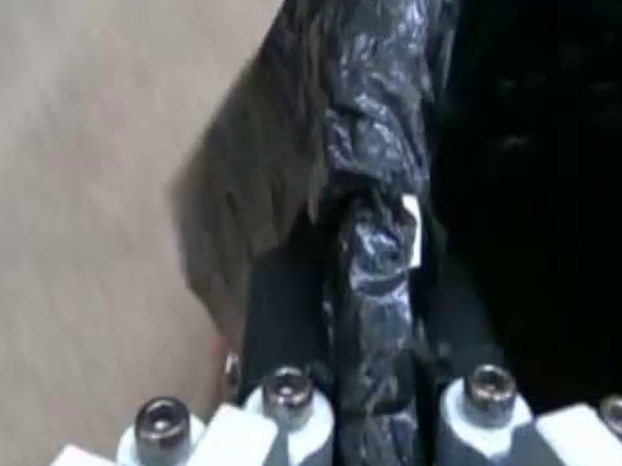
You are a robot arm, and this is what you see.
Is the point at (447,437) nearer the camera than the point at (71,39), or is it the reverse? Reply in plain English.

The point at (447,437), by the look of it.

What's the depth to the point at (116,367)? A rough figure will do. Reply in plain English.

0.36 m from the camera.

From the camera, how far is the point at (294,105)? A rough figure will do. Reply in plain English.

Close to 0.12 m.

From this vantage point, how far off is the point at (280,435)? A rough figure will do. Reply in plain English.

Around 0.08 m.

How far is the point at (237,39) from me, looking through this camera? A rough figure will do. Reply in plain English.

Roughly 0.45 m from the viewpoint.

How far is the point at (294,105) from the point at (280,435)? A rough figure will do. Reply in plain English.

Looks like 0.06 m.

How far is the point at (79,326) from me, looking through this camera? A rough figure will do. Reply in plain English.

The depth is 0.36 m.

